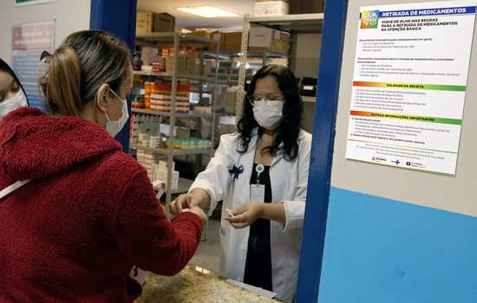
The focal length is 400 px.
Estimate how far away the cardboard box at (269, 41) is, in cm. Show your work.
Edge pixels: (249, 36), (289, 43)
Actual span ≈ 32.7 cm
Apparent span = sqrt((289 - 249)^2 + (43 - 36)^2) = 41 px
Distance from the camera = focal length * actual span / apparent span = 400 * 32.7 / 41 = 319.0 cm
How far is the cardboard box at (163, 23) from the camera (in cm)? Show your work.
Edge pixels: (152, 22), (175, 22)
Actual span ≈ 30.5 cm
Apparent span = 175 - 152 = 23 px
Distance from the camera = focal length * actual span / apparent span = 400 * 30.5 / 23 = 530.4 cm
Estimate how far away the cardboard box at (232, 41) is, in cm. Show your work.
Edge pixels: (220, 41), (241, 41)
Actual span ≈ 28.4 cm
Apparent span = 241 - 220 = 21 px
Distance from the camera = focal length * actual span / apparent span = 400 * 28.4 / 21 = 541.0 cm
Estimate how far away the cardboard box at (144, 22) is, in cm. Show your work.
Edge pixels: (144, 11), (144, 33)
Actual span ≈ 28.2 cm
Apparent span = 33 - 11 = 22 px
Distance from the camera = focal length * actual span / apparent span = 400 * 28.2 / 22 = 512.7 cm
